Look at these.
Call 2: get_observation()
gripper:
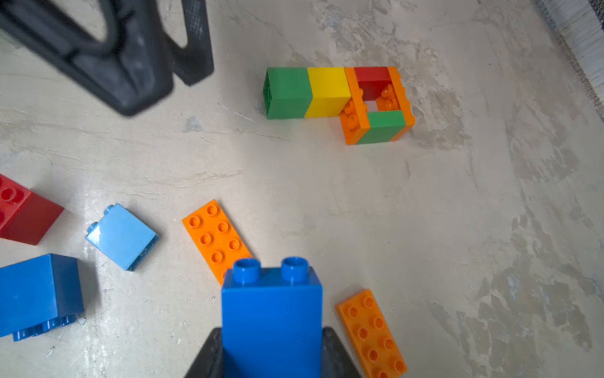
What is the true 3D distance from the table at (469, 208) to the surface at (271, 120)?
226 mm.
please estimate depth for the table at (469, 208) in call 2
301 mm.
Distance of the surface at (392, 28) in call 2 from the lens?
358 mm.
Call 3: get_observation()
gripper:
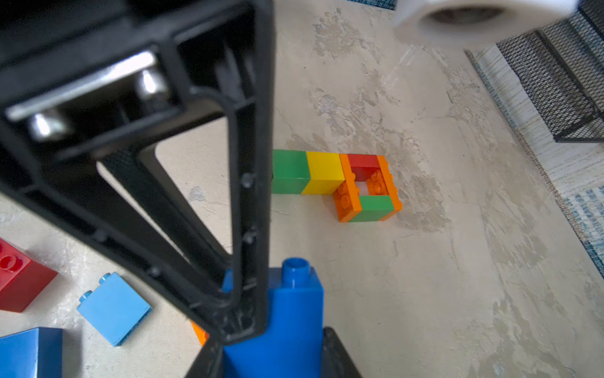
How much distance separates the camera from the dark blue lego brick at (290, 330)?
87 mm.
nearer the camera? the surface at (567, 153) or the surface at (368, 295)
The surface at (368, 295).
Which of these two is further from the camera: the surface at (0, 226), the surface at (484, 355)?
The surface at (484, 355).
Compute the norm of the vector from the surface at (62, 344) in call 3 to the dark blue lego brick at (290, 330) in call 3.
196 mm.
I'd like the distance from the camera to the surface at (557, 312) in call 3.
354 mm.
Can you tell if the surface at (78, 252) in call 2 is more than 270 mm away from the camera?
No.
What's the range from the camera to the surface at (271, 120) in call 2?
267 mm.
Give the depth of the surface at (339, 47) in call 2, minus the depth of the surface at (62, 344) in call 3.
156 mm.
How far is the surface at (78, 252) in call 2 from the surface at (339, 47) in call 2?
326 mm.
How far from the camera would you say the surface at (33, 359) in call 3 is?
138 mm.
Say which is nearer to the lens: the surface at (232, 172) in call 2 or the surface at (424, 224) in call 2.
The surface at (232, 172) in call 2.
